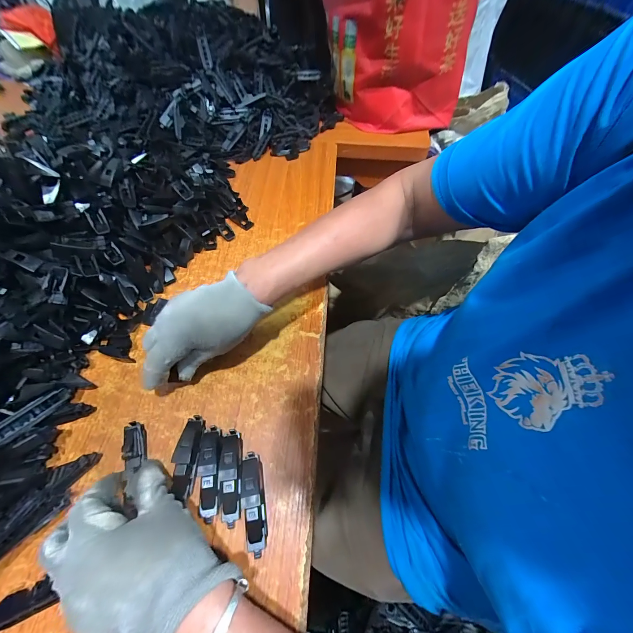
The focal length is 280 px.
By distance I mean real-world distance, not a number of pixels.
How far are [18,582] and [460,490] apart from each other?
38.6 cm

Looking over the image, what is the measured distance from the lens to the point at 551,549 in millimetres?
172

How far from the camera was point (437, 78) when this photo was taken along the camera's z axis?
0.562 metres

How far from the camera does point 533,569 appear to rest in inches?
6.95

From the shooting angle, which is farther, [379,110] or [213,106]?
[379,110]

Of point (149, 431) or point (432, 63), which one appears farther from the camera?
point (432, 63)

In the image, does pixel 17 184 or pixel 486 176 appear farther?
pixel 17 184

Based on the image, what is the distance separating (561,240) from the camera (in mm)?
203

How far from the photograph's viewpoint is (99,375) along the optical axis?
0.335 meters

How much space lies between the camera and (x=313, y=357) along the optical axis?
13.72 inches

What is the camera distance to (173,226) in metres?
0.404

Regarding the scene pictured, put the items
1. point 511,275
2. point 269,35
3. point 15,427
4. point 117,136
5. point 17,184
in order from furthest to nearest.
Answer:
point 269,35
point 117,136
point 17,184
point 15,427
point 511,275

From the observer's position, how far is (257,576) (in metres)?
0.245

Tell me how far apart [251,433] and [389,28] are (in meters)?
0.680

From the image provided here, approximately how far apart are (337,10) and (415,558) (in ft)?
2.902

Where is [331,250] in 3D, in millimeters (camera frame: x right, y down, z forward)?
(16, -72, 309)

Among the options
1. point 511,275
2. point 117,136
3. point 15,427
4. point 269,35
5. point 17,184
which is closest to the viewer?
point 511,275

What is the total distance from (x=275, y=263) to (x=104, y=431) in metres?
0.255

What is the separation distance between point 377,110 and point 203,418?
66.9cm

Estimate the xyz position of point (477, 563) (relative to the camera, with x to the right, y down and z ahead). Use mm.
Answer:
(126, 194, 222)

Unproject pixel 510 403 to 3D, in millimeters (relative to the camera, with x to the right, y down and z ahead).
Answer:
(158, 71, 230)

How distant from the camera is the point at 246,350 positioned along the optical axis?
1.153 ft

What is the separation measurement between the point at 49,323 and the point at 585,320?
48.8cm
